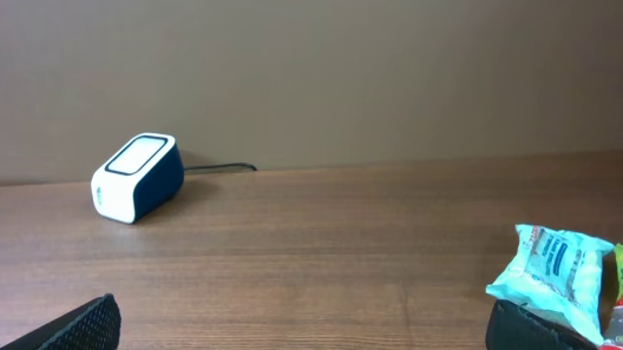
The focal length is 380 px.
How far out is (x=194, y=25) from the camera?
54.8 cm

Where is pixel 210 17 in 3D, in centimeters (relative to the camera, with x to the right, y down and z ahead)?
(-14.4, -22.6, 54.2)

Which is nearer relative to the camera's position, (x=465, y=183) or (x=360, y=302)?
(x=360, y=302)

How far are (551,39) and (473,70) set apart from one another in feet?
0.353

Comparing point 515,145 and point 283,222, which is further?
point 515,145

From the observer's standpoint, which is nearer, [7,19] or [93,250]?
[93,250]

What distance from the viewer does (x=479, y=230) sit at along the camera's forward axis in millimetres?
444

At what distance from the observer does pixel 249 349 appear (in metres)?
0.315

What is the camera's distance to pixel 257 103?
0.597 m

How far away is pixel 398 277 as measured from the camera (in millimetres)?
383

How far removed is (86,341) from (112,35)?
0.591m

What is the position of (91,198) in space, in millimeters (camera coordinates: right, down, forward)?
(-351, 38, 599)

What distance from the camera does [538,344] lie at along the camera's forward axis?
7.6 centimetres

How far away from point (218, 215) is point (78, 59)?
0.333 metres

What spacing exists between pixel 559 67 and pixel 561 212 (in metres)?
0.225

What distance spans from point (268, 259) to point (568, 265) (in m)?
0.288

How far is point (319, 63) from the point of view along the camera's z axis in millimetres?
565

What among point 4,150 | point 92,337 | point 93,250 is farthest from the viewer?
point 4,150

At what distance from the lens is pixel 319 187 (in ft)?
1.876

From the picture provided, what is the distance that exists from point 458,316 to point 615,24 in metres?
0.475

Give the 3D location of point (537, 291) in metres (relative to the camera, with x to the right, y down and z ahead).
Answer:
(0.184, 0.095, 0.313)

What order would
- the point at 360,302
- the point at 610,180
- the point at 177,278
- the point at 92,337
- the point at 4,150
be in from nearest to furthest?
1. the point at 92,337
2. the point at 360,302
3. the point at 177,278
4. the point at 610,180
5. the point at 4,150

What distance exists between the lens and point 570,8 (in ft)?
1.699
